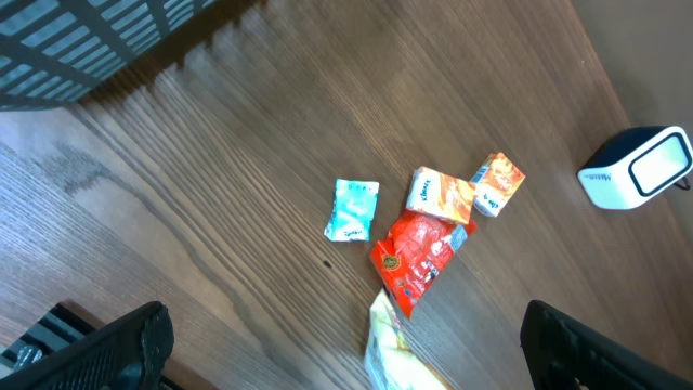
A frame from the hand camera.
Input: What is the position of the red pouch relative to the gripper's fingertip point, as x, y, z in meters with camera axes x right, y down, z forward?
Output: (0.081, 0.038, 0.333)
